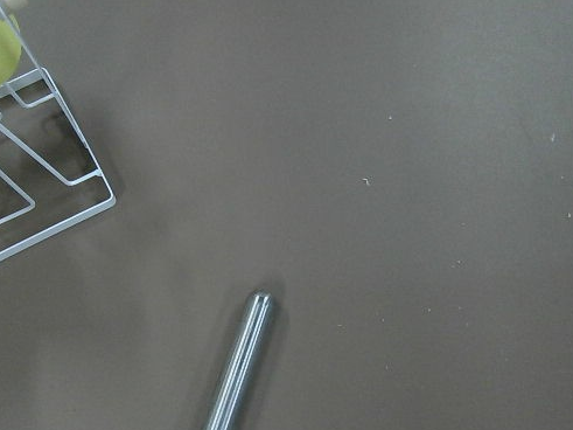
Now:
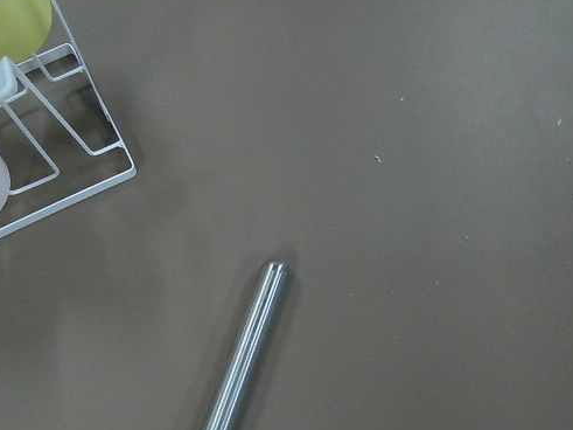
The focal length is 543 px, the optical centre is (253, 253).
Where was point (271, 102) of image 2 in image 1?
[255, 124]
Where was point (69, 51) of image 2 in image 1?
[42, 77]
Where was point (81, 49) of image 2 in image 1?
[53, 74]
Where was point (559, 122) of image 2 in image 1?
[553, 138]
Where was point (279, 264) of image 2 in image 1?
[265, 296]
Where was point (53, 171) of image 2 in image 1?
[28, 203]
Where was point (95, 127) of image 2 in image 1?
[72, 155]
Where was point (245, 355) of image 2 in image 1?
[231, 394]
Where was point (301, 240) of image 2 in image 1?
[288, 268]
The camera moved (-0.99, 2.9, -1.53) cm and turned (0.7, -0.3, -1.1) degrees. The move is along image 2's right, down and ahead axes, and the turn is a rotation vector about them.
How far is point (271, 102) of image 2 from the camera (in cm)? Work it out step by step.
Match in image 1: (255, 124)
Lens distortion: small
Corrected for the turn = (255, 124) rotated by (-0.7, 0.3, 1.1) degrees = (260, 131)
Shift in y = 131 − 102 = 29 px
Pixels from centre = 131 − 253 = -122 px
Depth = (focal length × move down − pixels from centre × move ahead) ÷ shift = (543 × 2.9 − (-122) × (-1.53)) ÷ 29 = (1574.7 − 186.66) ÷ 29 = 1388.04 ÷ 29 = 47.9 cm
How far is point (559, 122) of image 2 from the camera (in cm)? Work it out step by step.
Match in image 1: (553, 138)
Lens distortion: small
Corrected for the turn = (553, 138) rotated by (-0.7, 0.3, 1.1) degrees = (558, 150)
Shift in y = 150 − 122 = 28 px
Pixels from centre = 150 − 253 = -103 px
Depth = (focal length × move down − pixels from centre × move ahead) ÷ shift = (543 × 2.9 − (-103) × (-1.53)) ÷ 28 = (1574.7 − 157.59) ÷ 28 = 1417.11 ÷ 28 = 50.6 cm
